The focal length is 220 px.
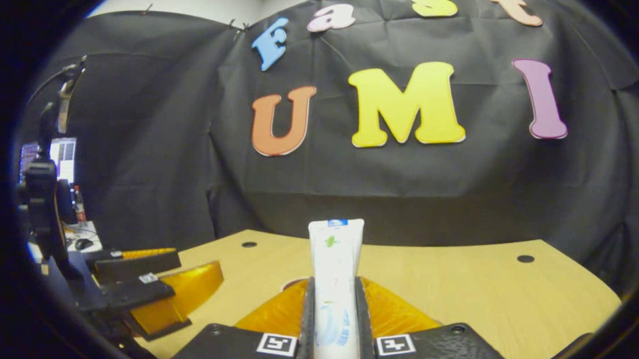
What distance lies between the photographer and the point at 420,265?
1.526 ft

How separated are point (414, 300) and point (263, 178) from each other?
2.347 ft

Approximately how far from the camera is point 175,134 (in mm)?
811

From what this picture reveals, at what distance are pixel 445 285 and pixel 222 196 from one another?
954 mm

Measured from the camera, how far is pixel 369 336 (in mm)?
67

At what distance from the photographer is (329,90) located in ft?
2.54

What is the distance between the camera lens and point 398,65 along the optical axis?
2.069ft

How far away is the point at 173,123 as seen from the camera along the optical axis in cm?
80.3

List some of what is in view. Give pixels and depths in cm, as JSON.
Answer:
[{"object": "white toothpaste tube", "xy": [335, 286], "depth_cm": 11.9}, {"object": "worktop", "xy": [482, 293], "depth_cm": 28.4}]

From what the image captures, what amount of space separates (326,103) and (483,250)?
77.2cm

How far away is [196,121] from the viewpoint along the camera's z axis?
0.89m

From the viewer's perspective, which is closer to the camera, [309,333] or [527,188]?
[309,333]

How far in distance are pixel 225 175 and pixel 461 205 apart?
93.8 centimetres

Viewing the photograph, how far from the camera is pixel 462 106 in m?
0.52

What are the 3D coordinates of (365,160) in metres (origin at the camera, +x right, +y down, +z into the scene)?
(0.144, -0.070, 0.680)

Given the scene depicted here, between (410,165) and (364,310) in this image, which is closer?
(364,310)

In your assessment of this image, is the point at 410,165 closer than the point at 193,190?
Yes

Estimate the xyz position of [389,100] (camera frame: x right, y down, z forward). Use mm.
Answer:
(224, -298, 654)
